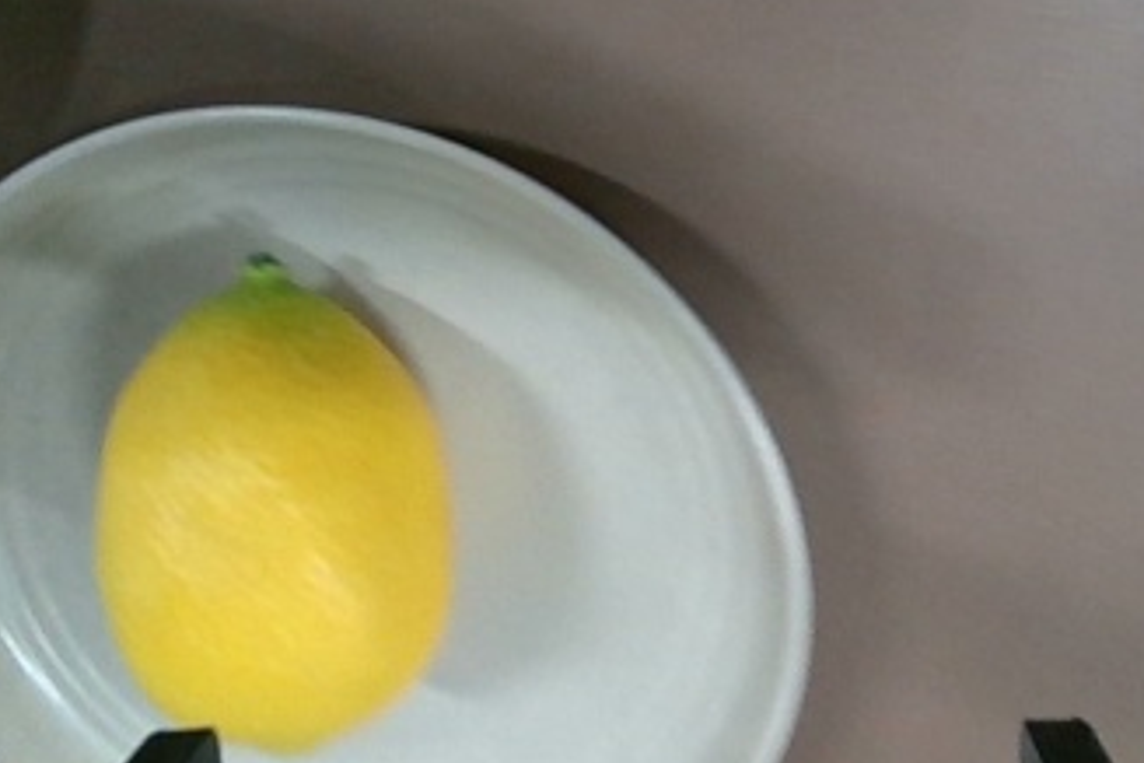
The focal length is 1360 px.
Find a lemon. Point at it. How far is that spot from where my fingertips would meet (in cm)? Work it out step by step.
Where the fingertips would meet: at (626, 740), depth ≈ 16.4 cm
Lemon: at (274, 509), depth ≈ 22.5 cm
Ahead = object depth − fingertip depth = 22.5 − 16.4 = 6.1 cm
Right of the fingertips ≈ -6.3 cm
Down from the fingertips ≈ -1.6 cm
Total distance = √(ahead² + right² + down²) = √(6.1² + (-6.3)² + (-1.6)²) = 8.9 cm
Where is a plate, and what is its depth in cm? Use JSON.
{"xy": [638, 554], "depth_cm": 27.0}
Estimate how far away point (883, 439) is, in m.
0.269
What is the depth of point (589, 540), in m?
0.271
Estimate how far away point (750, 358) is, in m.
0.267
